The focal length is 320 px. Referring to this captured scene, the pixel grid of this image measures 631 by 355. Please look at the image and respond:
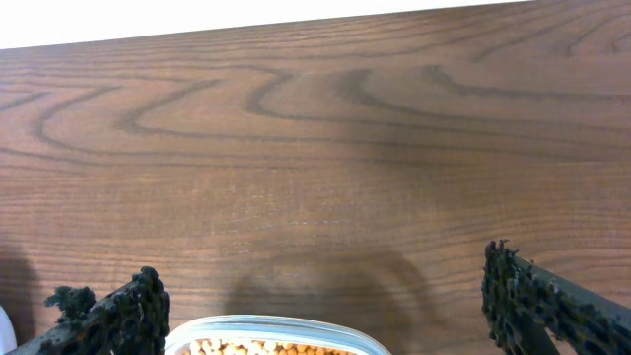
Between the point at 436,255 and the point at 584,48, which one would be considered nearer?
the point at 436,255

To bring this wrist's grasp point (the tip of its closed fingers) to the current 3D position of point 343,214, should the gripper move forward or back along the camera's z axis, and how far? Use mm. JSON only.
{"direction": "forward", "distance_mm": 175}

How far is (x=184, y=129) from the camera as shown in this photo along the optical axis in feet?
1.028

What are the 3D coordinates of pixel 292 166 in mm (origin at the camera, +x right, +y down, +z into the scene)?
(-18, -9, 289)

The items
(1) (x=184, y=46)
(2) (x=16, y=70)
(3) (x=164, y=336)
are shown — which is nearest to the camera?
(3) (x=164, y=336)

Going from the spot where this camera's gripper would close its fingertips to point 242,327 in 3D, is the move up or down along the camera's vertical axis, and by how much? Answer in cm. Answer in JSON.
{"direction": "down", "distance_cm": 5.7}

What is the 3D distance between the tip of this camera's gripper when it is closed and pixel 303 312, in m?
0.174

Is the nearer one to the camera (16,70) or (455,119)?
(455,119)

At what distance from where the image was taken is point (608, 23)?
299mm

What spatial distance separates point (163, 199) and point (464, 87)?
0.298 meters

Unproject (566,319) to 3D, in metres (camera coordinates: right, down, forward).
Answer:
(0.052, 0.030, 0.065)

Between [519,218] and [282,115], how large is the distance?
221 mm

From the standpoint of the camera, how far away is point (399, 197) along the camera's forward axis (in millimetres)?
269

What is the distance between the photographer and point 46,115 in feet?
1.117

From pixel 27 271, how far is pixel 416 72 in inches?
16.11

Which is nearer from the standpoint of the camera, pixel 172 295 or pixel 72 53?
pixel 172 295

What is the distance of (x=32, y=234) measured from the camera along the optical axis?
30.3 cm

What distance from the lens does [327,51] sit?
32.2 centimetres

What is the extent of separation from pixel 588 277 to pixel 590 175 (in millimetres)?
83

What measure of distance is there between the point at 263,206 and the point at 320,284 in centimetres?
8.2

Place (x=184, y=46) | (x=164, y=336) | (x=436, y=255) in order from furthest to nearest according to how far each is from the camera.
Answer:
1. (x=184, y=46)
2. (x=436, y=255)
3. (x=164, y=336)

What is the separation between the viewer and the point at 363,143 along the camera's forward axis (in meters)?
0.289

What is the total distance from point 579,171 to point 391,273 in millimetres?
178

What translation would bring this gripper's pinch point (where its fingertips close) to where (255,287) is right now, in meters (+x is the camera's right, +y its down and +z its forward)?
(-0.046, 0.057, 0.167)

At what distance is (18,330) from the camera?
10.96 inches

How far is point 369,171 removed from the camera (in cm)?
28.0

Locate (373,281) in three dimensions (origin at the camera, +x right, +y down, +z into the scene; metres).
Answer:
(0.048, 0.083, 0.252)
